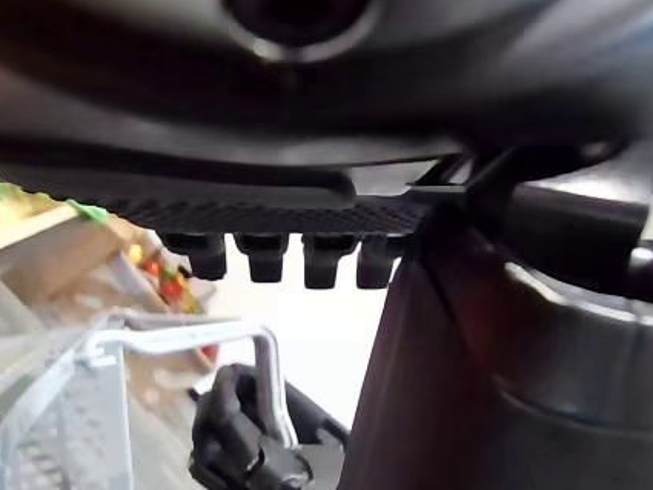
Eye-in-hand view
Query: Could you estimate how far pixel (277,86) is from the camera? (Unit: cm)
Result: 5 centimeters
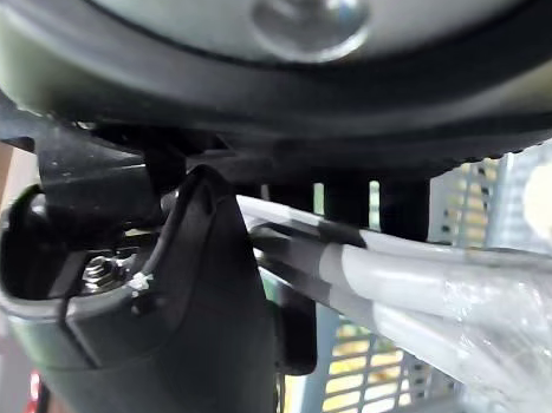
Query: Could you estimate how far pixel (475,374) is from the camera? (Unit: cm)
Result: 6 centimeters
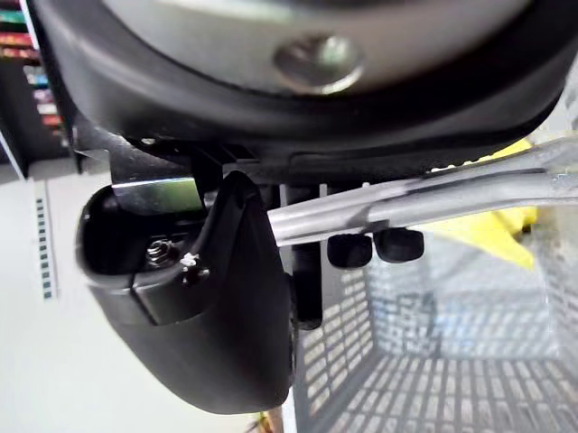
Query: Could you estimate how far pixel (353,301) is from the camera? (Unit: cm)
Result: 33 centimeters
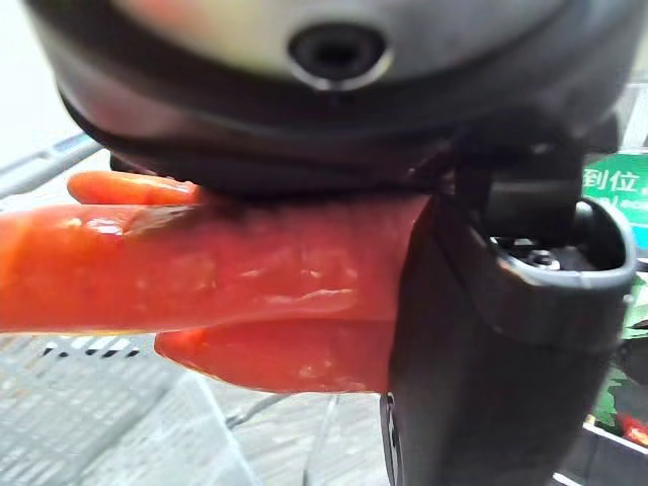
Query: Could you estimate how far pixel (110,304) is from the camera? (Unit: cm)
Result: 7 centimeters
